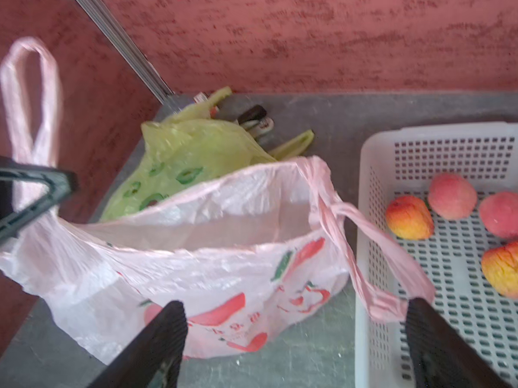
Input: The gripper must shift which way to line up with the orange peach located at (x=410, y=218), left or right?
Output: right
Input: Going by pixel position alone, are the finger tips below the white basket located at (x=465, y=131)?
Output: yes
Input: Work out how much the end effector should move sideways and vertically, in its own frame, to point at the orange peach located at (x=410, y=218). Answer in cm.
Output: right: 17 centimeters and down: 18 centimeters
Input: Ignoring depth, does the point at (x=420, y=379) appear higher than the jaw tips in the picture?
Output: no
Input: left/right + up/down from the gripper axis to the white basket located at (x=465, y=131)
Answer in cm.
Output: right: 25 centimeters and down: 8 centimeters
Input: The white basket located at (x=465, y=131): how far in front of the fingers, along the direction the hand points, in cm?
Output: 34 centimeters
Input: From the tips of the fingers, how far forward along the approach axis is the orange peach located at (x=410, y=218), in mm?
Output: 275 millimeters
